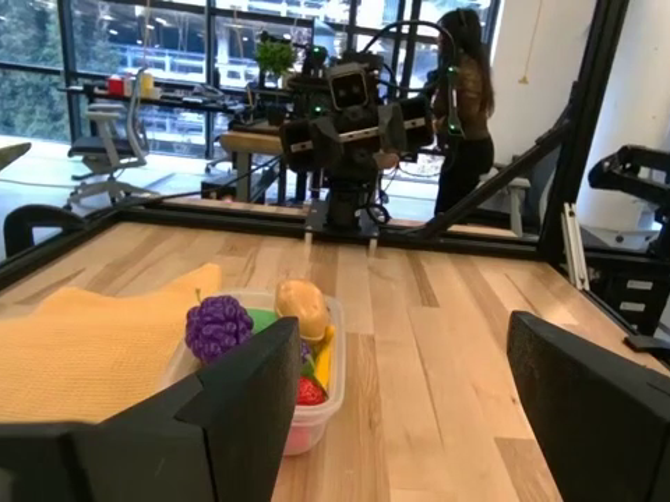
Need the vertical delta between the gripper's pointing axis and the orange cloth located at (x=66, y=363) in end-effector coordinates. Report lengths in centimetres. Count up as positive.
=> -13.6
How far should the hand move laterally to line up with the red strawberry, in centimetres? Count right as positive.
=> -4.4
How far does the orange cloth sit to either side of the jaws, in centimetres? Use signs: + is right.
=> -23.3
